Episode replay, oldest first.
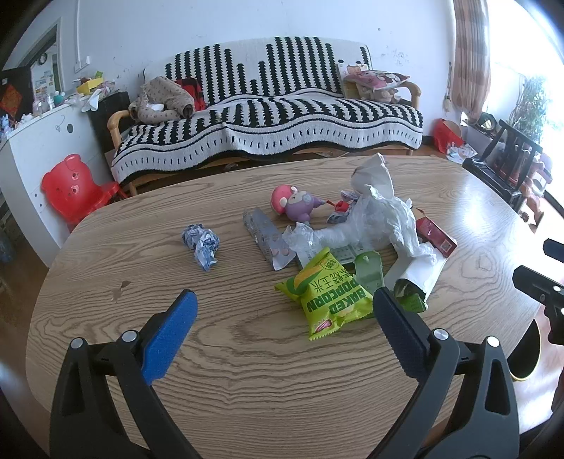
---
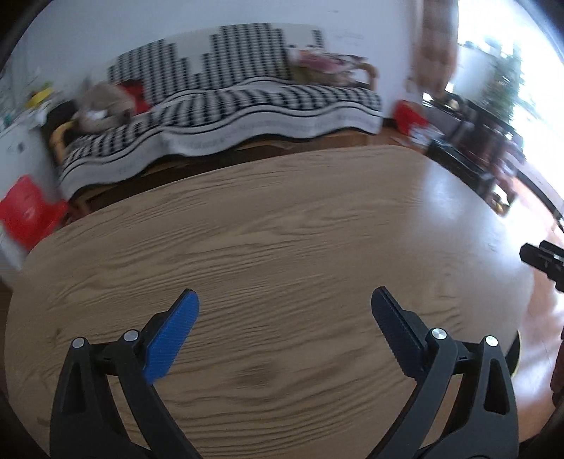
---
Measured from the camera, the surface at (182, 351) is 0.182 m away.
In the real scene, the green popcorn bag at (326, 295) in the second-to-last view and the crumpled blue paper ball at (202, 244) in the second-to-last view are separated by 0.168 m, point to point.
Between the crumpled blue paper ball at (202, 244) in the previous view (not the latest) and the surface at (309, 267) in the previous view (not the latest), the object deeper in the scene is the crumpled blue paper ball at (202, 244) in the previous view (not the latest).
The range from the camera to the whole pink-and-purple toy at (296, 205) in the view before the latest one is 0.316 m.
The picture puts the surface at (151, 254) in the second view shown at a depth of 0.272 m.
